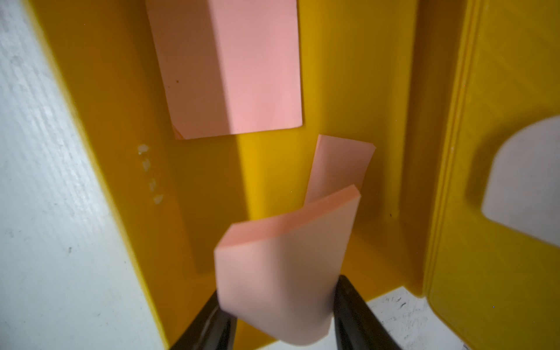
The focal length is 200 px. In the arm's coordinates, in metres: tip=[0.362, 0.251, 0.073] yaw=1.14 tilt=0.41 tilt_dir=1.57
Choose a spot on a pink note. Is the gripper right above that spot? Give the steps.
Pink note: pixel (343, 156)
Going straight down, the gripper lands at: (282, 285)
Gap right in the image ~ 0.077 m
Gap up in the image ~ 0.042 m
Image right, in the arm's axes = (cos(yaw), sin(yaw)) = (cos(1.14), sin(1.14)) = (0.418, 0.909)
Image up, in the arm's axes = (-sin(yaw), cos(yaw)) = (-0.909, 0.418)
Move = gap right * image right + gap up * image up = 0.077 * (0.418, 0.909) + 0.042 * (-0.909, 0.418) = (-0.006, 0.088) m
Target = tip + move = (0.362, 0.251) + (-0.006, 0.088) = (0.356, 0.339) m
Length of the move = sqrt((-0.006)**2 + 0.088**2) = 0.088 m
Lined up (within 0.02 m)? 0.088 >= 0.02, so no
